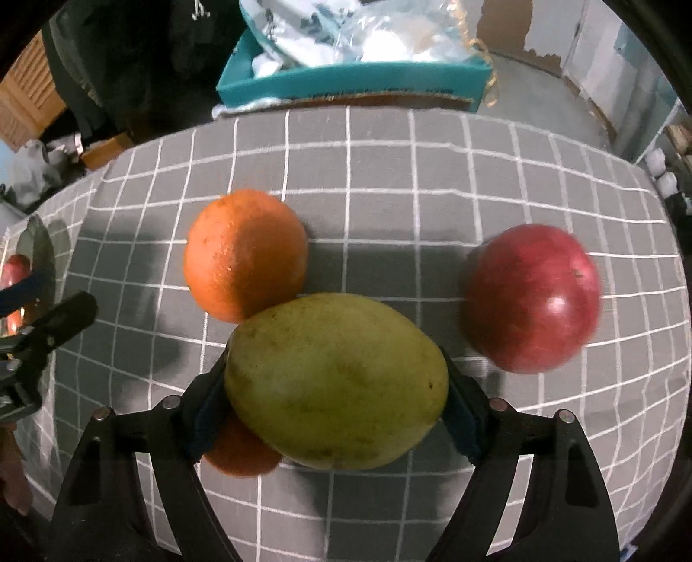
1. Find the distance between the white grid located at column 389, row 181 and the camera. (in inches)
Relative to the camera, the white grid located at column 389, row 181 sits at a depth of 6.0 inches.
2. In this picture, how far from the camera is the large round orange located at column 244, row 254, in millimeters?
The distance between the lens and the large round orange located at column 244, row 254 is 101 millimeters.
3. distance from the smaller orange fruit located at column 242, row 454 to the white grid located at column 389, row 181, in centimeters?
The distance of the smaller orange fruit located at column 242, row 454 from the white grid located at column 389, row 181 is about 16.2 centimeters.
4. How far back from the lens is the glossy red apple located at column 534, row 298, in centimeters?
In camera coordinates, the glossy red apple located at column 534, row 298 has a depth of 7.8 centimeters.
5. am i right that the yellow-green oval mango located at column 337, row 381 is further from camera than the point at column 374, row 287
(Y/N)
N
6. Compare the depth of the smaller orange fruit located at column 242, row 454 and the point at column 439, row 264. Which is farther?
Comparing how far the smaller orange fruit located at column 242, row 454 and the point at column 439, row 264 are from the camera, the farther is the point at column 439, row 264.
